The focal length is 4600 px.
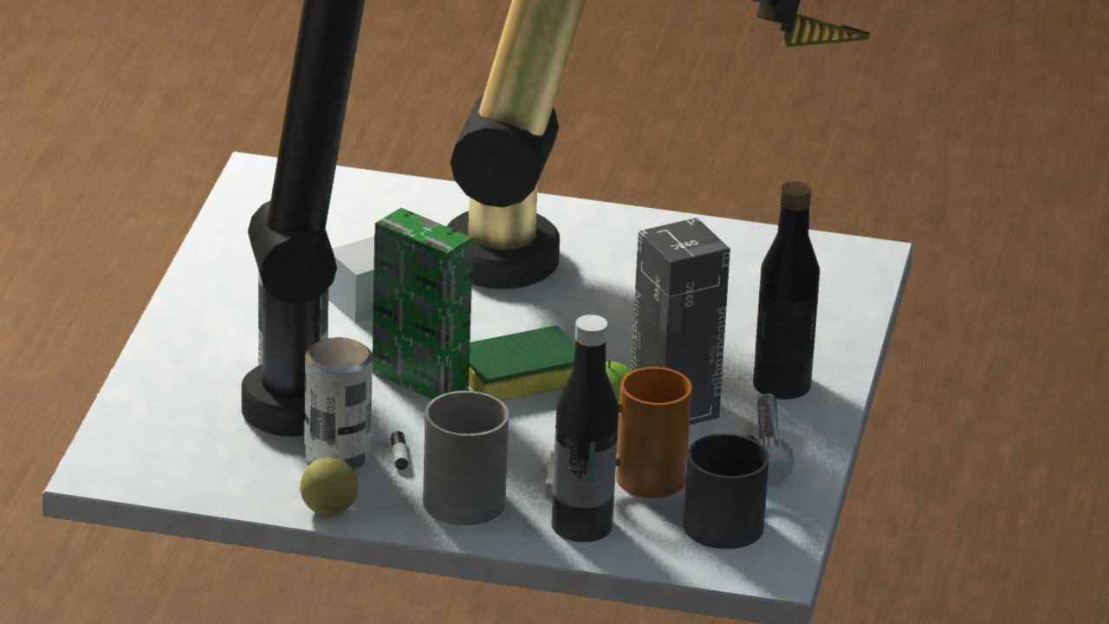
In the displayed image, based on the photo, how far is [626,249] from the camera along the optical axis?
495.6 centimetres

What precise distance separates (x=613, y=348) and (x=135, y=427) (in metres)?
0.52

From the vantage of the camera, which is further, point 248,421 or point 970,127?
point 970,127

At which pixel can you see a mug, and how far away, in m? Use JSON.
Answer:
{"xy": [726, 490], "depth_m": 4.433}

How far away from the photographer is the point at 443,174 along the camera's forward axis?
640.4 cm

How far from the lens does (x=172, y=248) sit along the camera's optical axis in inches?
244.23

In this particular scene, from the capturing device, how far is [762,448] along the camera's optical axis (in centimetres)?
447.2

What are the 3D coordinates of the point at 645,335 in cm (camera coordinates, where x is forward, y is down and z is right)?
(462.8, 2.4, 9.1)

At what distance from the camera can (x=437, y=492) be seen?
176.30 inches

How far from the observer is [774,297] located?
464.9cm

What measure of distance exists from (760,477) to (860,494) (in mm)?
1319

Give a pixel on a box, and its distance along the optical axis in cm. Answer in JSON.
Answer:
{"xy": [683, 308], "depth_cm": 457.6}

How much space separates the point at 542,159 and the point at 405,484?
450mm

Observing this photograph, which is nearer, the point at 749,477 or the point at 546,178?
the point at 749,477

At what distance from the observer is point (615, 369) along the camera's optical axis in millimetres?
4628

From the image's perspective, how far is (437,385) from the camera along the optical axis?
4.67 m

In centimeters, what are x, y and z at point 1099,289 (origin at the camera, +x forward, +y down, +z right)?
(619.9, -3.0, 73.4)

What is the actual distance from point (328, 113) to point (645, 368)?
406mm
